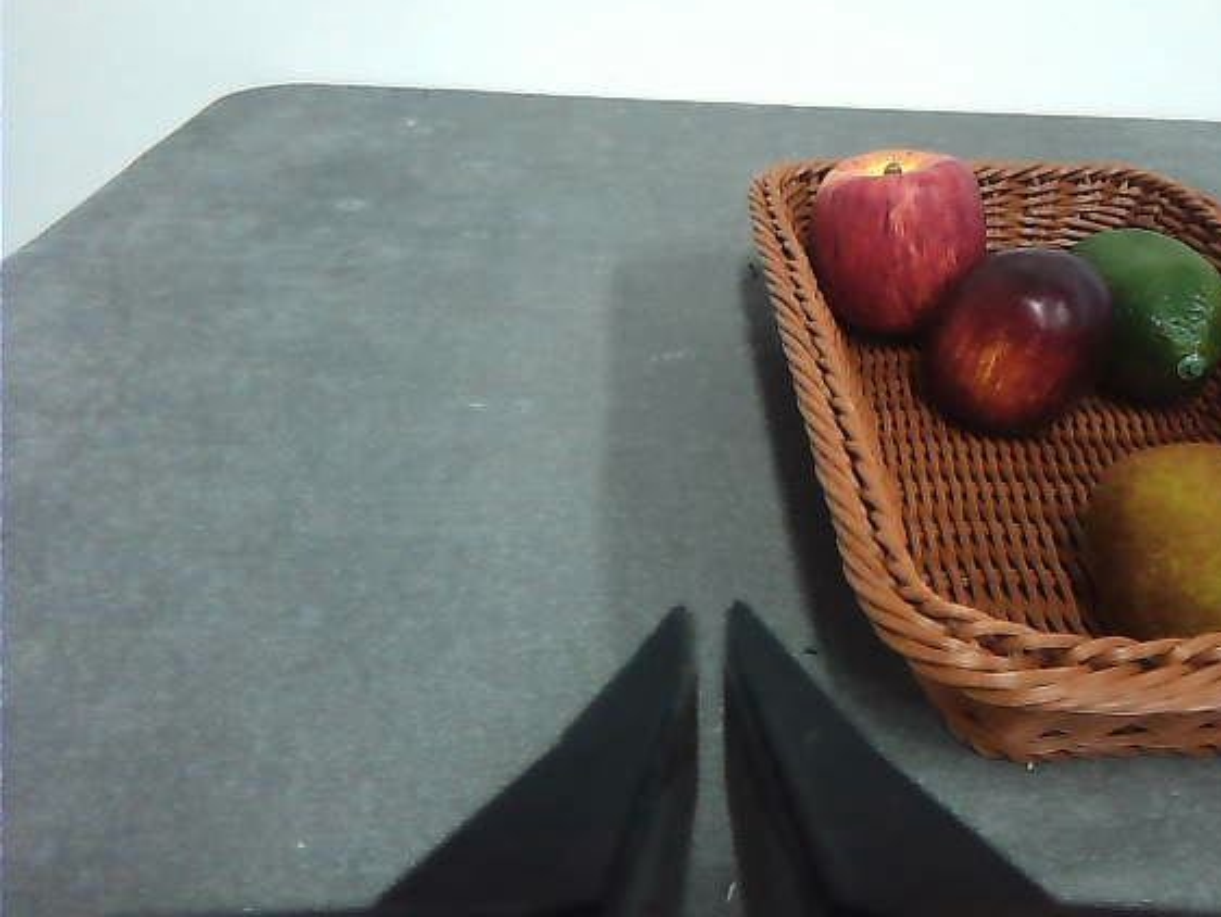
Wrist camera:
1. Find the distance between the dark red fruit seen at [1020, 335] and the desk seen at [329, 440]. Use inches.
9.3 in
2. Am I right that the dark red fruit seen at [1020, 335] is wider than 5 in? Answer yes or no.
No
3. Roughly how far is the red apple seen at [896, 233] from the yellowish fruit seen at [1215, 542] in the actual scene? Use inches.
About 6.5 in, straight-line.
